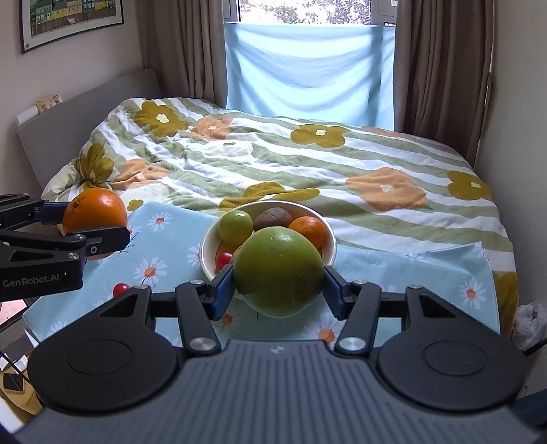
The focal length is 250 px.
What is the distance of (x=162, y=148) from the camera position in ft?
3.643

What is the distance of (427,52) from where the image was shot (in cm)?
95.0

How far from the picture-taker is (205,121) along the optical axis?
133.9cm

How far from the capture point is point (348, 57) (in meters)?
1.260

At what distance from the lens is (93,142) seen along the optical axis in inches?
38.33

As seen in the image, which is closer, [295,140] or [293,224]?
[293,224]

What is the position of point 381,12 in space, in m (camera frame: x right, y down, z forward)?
(0.594, -1.121, 1.017)

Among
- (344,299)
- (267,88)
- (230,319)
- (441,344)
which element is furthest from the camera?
(267,88)

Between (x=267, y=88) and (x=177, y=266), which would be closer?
(x=177, y=266)

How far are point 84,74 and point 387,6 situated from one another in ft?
5.806

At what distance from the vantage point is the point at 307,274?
11.5 centimetres

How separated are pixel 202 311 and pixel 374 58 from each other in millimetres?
1574

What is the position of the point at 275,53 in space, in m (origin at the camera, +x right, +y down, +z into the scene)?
(-0.007, -0.984, 1.377)

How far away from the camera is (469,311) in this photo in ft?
0.879

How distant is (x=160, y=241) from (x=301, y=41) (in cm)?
142.4

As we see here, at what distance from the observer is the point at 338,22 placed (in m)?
1.171

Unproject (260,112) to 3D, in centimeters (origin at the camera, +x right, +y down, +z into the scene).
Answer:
(-11.0, -67.1, 164.3)

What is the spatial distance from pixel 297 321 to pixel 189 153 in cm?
98.2

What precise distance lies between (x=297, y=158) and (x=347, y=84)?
0.759 m

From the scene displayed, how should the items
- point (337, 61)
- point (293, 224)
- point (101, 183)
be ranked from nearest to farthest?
point (293, 224) → point (101, 183) → point (337, 61)

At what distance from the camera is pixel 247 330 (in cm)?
29.0

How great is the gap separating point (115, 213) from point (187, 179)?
0.829 meters
